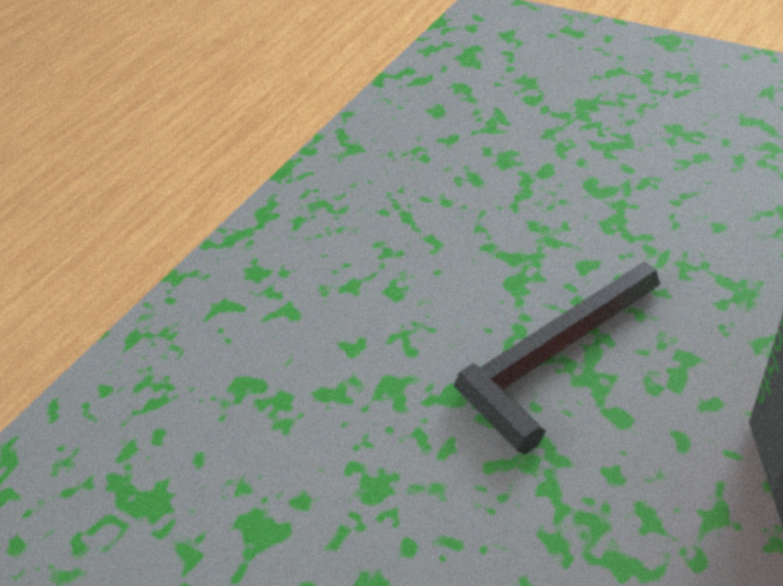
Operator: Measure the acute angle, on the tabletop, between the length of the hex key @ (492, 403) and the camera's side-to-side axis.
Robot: 34 deg
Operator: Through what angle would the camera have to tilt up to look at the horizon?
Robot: 45 deg
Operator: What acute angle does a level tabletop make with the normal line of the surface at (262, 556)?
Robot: 90 deg
